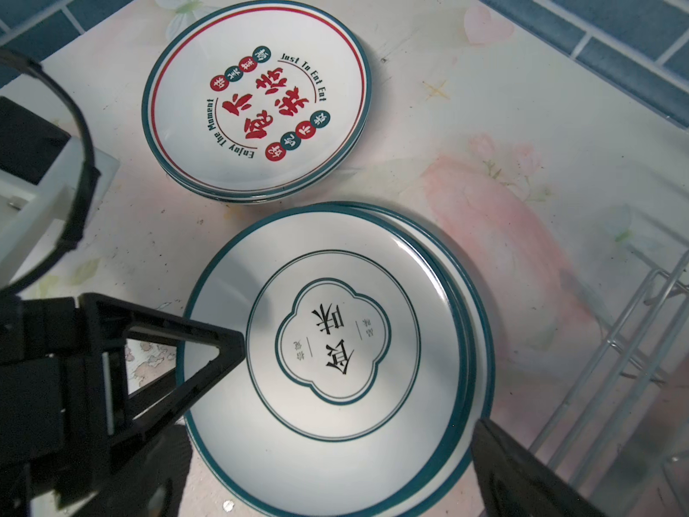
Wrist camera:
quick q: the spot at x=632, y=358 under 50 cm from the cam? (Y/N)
Y
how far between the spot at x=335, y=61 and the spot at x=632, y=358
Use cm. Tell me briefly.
The Euclidean distance from the spot at x=335, y=61 to the spot at x=632, y=358 measures 32.5 cm.
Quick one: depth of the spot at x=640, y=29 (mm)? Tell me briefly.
From the viewpoint of this photo, the spot at x=640, y=29 is 284 mm away.
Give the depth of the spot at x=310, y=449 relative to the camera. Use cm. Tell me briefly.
The range from the camera to the spot at x=310, y=449 is 17.6 cm.
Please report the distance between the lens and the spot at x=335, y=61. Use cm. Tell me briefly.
The spot at x=335, y=61 appears at a camera distance of 27.7 cm.
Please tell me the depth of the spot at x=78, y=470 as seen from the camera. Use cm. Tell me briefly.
Relative to the camera, the spot at x=78, y=470 sits at a depth of 8.8 cm.
